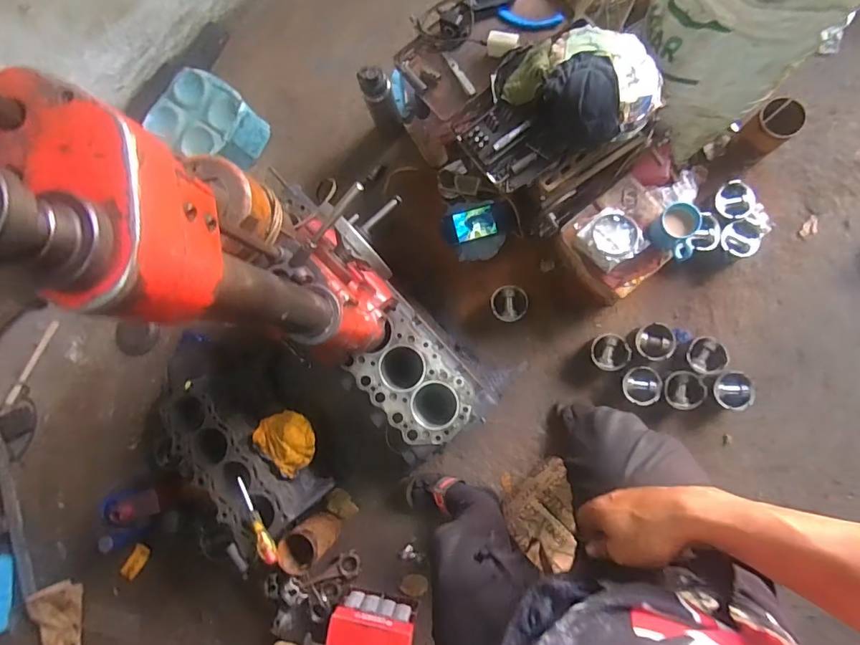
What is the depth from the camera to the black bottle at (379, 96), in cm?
125.2
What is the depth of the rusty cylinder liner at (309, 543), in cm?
121.5
